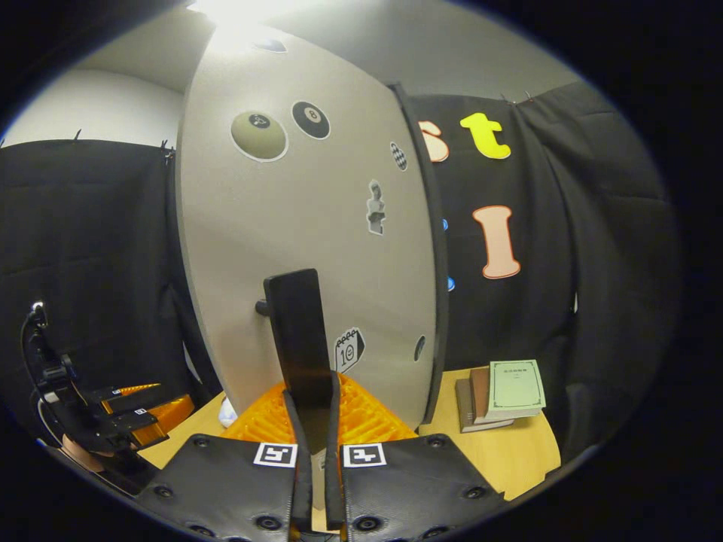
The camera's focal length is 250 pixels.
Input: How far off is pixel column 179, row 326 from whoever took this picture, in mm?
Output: approximately 887 millimetres
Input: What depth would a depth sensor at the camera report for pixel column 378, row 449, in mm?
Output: approximately 65 millimetres
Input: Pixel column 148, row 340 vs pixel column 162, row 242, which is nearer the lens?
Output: pixel column 148, row 340
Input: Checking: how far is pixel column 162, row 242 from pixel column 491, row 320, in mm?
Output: approximately 1458 millimetres
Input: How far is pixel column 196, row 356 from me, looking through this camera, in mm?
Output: approximately 923 millimetres
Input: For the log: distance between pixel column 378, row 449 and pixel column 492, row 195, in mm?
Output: approximately 843 millimetres
